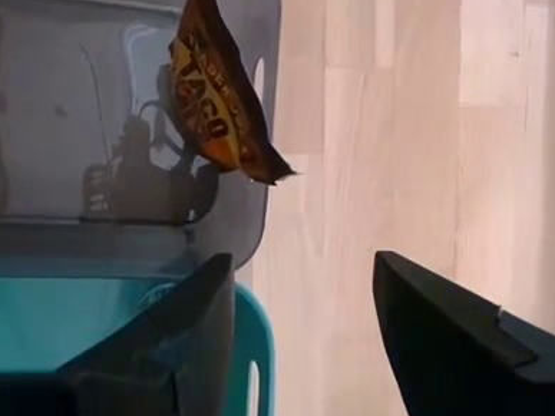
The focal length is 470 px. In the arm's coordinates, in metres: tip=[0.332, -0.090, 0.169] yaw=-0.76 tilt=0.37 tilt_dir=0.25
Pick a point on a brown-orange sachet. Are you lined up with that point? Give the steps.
Brown-orange sachet: pixel (220, 106)
Where the gripper would land: (238, 224)
Offset right in the image ≈ -0.013 m
Offset up in the image ≈ 0.048 m
Image right, in the arm's axes = (cos(yaw), sin(yaw)) = (cos(-0.76), sin(-0.76)) = (0.725, -0.689)
Image up, in the arm's axes = (-sin(yaw), cos(yaw)) = (0.689, 0.725)
Move = offset right * image right + offset up * image up = -0.013 * (0.725, -0.689) + 0.048 * (0.689, 0.725) = (0.024, 0.044) m
Target = tip + move = (0.332, -0.090) + (0.024, 0.044) = (0.356, -0.046) m
Distance to move = sqrt(0.024^2 + 0.044^2) = 0.050 m
Lined up (within 0.02 m)? 0.050 >= 0.02, so no
